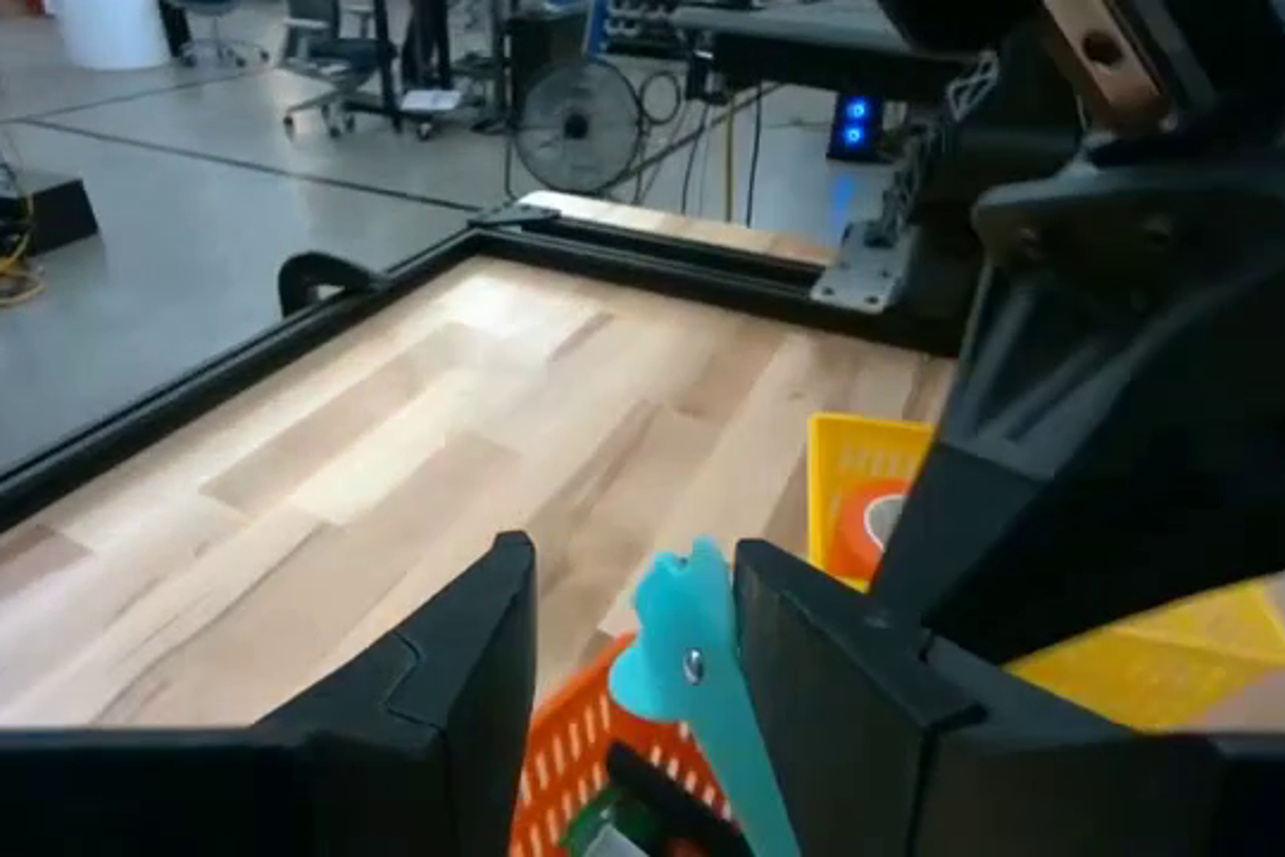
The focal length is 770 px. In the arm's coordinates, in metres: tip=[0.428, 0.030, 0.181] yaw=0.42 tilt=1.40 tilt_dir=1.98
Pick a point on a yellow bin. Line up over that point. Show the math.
Yellow bin: at (1164, 662)
Where the gripper would land: (635, 583)
Error right in the picture ≈ 0.185 m
Error up in the picture ≈ 0.089 m, ignoring height (the point only appears below the landing spot because of the viewpoint)
Picture right, in the arm's axes = (cos(yaw), sin(yaw)) = (cos(0.42), sin(0.42)) = (0.913, 0.408)
Picture up, in the arm's axes = (-sin(yaw), cos(yaw)) = (-0.408, 0.913)
Move = error right × picture right + error up × picture up = 0.185 × (0.913, 0.408) + 0.089 × (-0.408, 0.913) = (0.133, 0.157) m
Target = tip + move = (0.428, 0.030) + (0.133, 0.157) = (0.561, 0.187) m
Length of the move = √(0.133² + 0.157²) = 0.206 m
Lined up already (within 0.02 m)? 0.206 ≥ 0.02, so no
